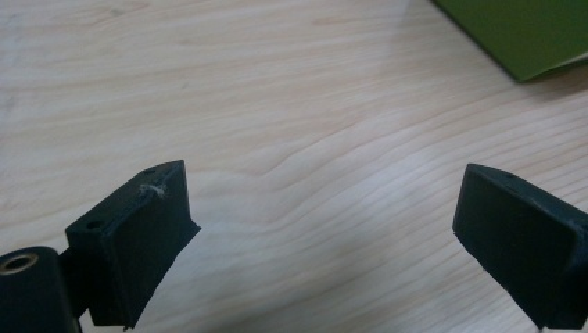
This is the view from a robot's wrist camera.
Roughly how far is the point at (215,225) from the point at (236,196) in the actual scene, in inches? Leave out the unit.
0.6

Depth reading at the point at (215,225), in inches? Leave out the unit.
5.3

What's the z-distance of the point at (180,28) from the camera, in inches? Leave out the unit.
8.0

distance from the point at (332,118) to the point at (239,56), in inches? Leave out the unit.
2.9

Work out how far the point at (239,56) is from the camera's viewpoint. (Unit: inches) Leave out the unit.
7.5

Say the depth of the point at (164,307). (Unit: inches) Leave out the unit.
4.6

Quick check: how far is the point at (405,117) from the point at (180,28), in inches? Leave out the unit.
6.2

